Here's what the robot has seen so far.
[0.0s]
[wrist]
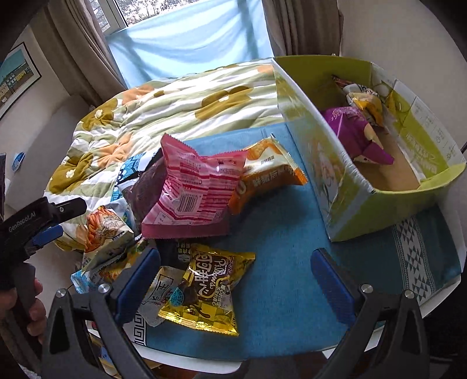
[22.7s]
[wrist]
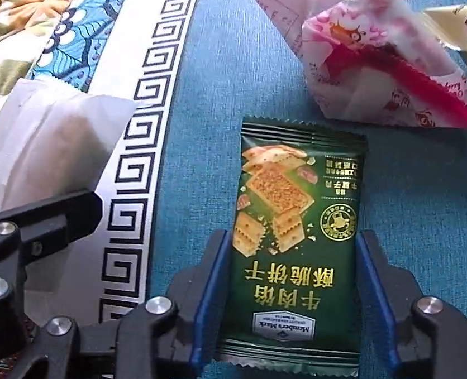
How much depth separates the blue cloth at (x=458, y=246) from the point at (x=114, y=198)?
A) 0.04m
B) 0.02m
A
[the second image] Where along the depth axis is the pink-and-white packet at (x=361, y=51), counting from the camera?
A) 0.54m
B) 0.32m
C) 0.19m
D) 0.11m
D
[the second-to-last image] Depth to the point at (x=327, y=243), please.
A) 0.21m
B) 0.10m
A
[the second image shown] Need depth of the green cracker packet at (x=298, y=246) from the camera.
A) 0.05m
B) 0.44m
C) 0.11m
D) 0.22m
C
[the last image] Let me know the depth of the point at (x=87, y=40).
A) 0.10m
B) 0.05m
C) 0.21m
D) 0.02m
C
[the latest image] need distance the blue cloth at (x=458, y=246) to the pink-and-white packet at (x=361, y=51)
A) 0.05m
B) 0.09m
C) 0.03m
B
